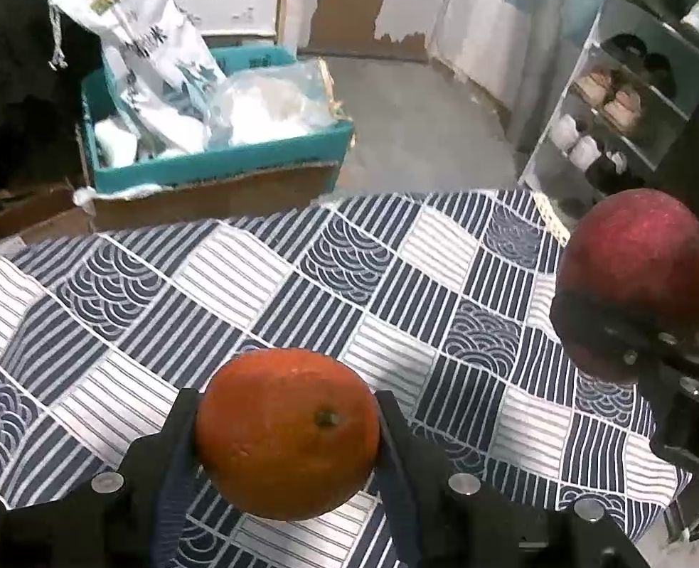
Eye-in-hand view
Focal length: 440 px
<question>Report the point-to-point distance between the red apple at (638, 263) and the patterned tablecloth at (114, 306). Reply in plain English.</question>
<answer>Straight-line distance, the red apple at (638, 263) to the patterned tablecloth at (114, 306): 34.0 cm.</answer>
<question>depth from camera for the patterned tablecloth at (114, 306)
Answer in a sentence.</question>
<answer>The range from the camera to the patterned tablecloth at (114, 306) is 31.0 cm.</answer>
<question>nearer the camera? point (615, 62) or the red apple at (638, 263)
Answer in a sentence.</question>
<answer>Of point (615, 62) and the red apple at (638, 263), the camera is closer to the red apple at (638, 263).</answer>
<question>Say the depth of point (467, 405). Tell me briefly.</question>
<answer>Point (467, 405) sits 35.1 cm from the camera.</answer>
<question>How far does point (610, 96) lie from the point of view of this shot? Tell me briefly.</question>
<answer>The camera's distance to point (610, 96) comes out to 93.8 cm.</answer>
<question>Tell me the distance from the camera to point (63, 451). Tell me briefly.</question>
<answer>Point (63, 451) has a depth from the camera of 22.4 cm.</answer>
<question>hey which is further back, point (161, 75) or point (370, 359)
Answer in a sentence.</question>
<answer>Checking point (161, 75) against point (370, 359), the farther from the camera turns out to be point (161, 75).</answer>
